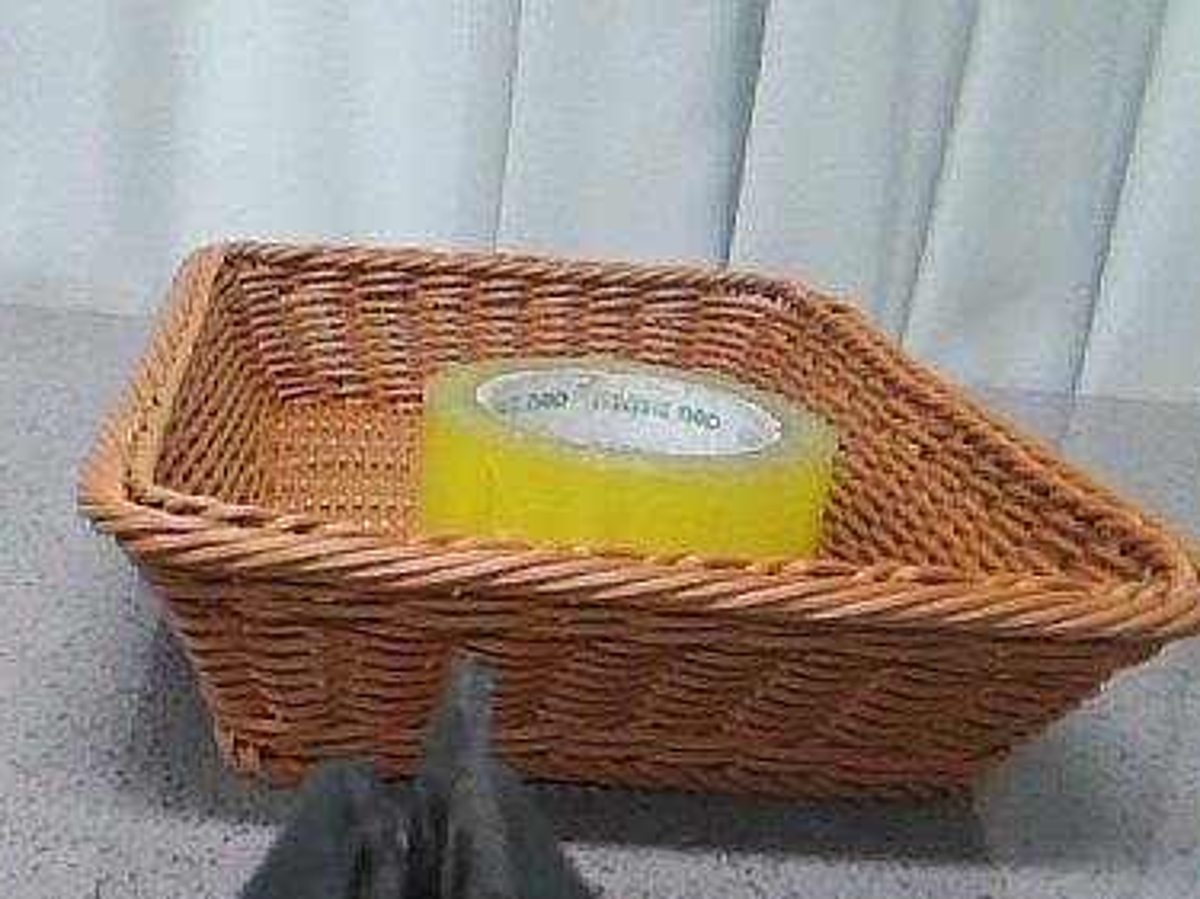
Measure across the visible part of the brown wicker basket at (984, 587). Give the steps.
Real size ~ 23.9 cm
Edge pixels: (83, 506), (1181, 538)
Size in the image = sqrt((1181 - 83)**2 + (538 - 506)**2) = 1098 px
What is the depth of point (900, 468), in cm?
46.3
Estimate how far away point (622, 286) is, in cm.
61.4
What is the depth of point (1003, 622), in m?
0.304
